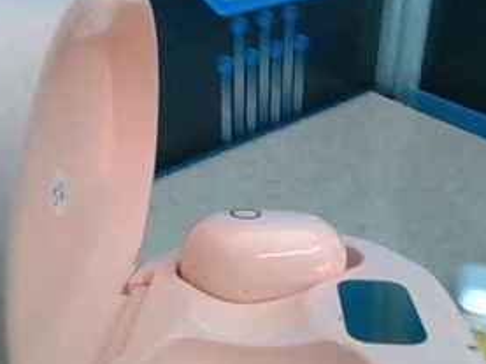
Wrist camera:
> Which fits the blank to make this true, closer to or farther from: 'the pink earbud at (243, 254) is ___ the camera than the lid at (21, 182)'?
farther from
> If a gradient fades the image to black at its top edge, which of the lid or the pink earbud at (243, 254) would be dimmed more?
the lid
> Would the centre of the photo get closer to the lid if the lid were nudged slightly leftward?
no
> Assuming they are the same real size, which would fill more of this camera's frame, the lid or the pink earbud at (243, 254)?
the lid
> To push the lid away from the pink earbud at (243, 254), should I put my hand on the right or left side of the lid, as seen from the camera?
right
